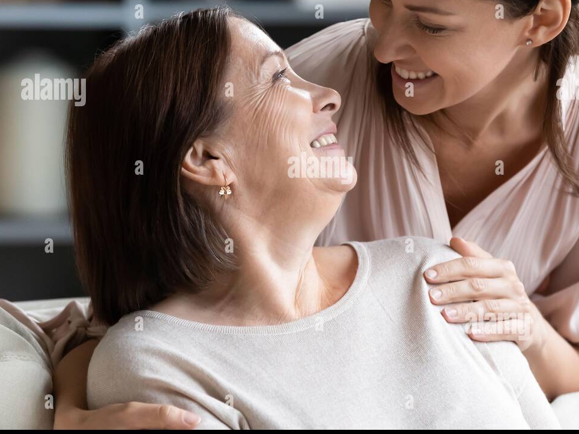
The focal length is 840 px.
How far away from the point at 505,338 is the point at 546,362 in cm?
17

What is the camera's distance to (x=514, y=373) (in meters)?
1.09

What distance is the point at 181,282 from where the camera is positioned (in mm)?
1036

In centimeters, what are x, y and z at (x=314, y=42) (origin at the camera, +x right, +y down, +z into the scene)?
(4, -29, 137)

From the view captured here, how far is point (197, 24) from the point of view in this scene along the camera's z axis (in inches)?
41.3

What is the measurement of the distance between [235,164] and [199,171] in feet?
0.16

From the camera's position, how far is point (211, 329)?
3.31ft

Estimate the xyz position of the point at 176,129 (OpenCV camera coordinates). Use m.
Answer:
(-0.13, -0.10, 1.01)

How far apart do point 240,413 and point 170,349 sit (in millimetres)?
109

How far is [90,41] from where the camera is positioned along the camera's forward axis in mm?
2560

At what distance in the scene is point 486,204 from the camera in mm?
1346

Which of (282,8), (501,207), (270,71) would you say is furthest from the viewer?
(282,8)

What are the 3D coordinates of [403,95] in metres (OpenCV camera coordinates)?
(0.16, -0.17, 1.18)

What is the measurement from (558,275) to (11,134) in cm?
159

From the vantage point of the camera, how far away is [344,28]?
1395mm

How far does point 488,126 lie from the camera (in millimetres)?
1338

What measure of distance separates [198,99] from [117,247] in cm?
21

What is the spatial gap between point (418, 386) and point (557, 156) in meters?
0.47

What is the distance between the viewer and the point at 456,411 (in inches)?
39.7

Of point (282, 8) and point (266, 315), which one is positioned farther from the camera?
point (282, 8)
